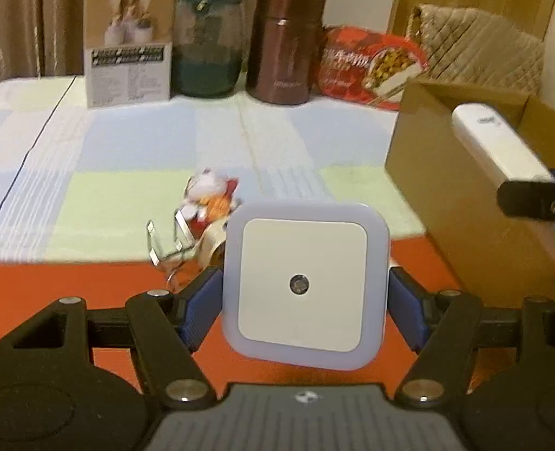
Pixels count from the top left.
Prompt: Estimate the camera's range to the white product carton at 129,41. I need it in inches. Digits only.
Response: 19.6

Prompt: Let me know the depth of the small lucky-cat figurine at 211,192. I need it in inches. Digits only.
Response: 14.4

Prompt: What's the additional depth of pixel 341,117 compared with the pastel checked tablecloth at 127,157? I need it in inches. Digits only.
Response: 6.4

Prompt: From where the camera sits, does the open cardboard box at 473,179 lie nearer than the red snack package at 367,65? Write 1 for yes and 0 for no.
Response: 1

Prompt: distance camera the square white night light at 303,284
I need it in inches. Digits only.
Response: 5.3

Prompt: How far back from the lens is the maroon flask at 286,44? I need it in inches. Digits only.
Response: 22.2

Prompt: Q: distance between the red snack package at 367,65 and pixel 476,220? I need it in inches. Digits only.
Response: 16.1

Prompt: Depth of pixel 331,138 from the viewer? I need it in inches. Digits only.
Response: 21.9

